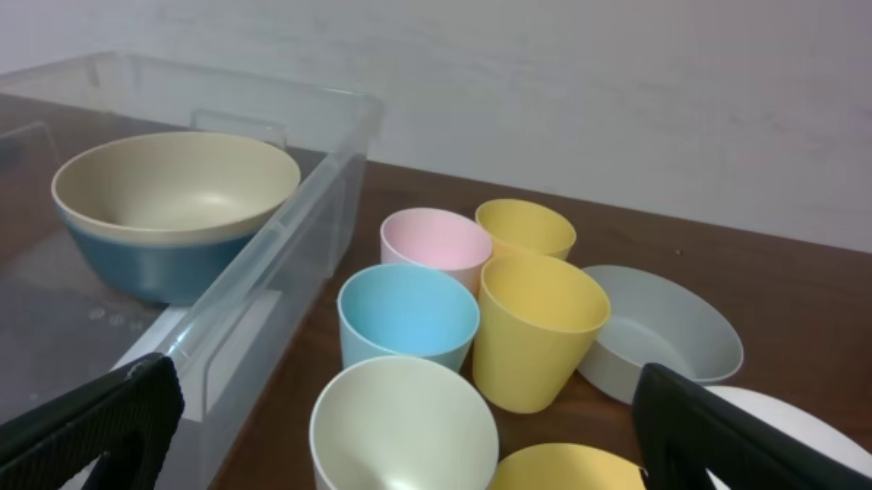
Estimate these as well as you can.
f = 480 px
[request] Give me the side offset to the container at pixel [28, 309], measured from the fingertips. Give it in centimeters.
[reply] 25.8 cm left, more or less.
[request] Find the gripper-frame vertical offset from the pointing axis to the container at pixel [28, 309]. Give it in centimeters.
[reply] Move 11.7 cm down.
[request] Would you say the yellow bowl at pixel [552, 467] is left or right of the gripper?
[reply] That's right.
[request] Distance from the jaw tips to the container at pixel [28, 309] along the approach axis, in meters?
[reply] Around 0.198 m forward.
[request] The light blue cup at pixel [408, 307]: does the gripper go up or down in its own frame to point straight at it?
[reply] Shift down.
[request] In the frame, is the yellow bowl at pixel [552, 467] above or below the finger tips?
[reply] The yellow bowl at pixel [552, 467] appears below the finger tips in the frame.
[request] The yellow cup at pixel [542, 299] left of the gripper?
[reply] no
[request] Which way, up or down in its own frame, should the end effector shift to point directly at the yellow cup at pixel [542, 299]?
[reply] The gripper should go down.
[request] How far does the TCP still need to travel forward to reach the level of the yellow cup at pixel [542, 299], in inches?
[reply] 7.9 in more.
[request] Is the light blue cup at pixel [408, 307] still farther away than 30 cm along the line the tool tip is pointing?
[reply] no
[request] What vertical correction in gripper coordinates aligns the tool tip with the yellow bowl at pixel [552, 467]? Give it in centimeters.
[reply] Shift 13.2 cm down.
